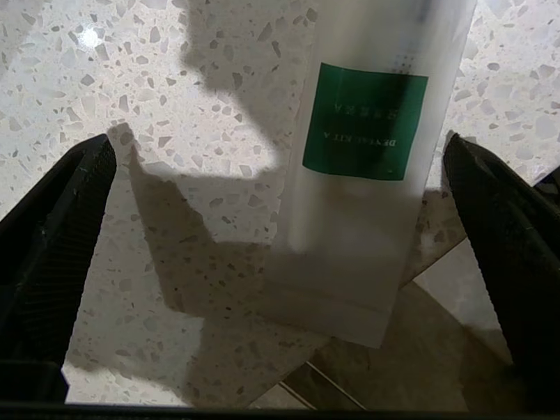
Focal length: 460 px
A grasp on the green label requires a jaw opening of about 2.8 centimetres.
